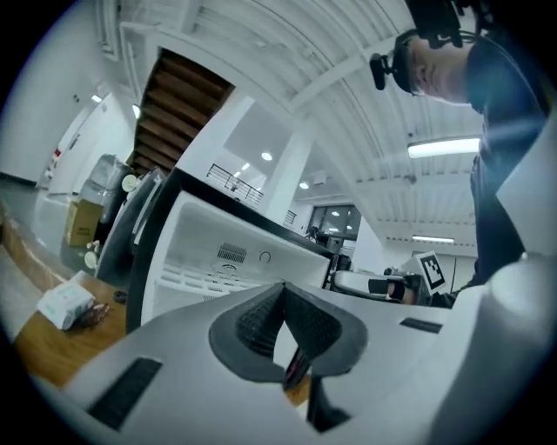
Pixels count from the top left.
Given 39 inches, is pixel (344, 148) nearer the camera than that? No.
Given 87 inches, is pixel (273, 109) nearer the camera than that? Yes.
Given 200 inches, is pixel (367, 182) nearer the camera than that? Yes.
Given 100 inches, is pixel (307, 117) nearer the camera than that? Yes.
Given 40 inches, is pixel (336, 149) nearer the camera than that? No.
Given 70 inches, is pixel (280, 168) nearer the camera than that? Yes.
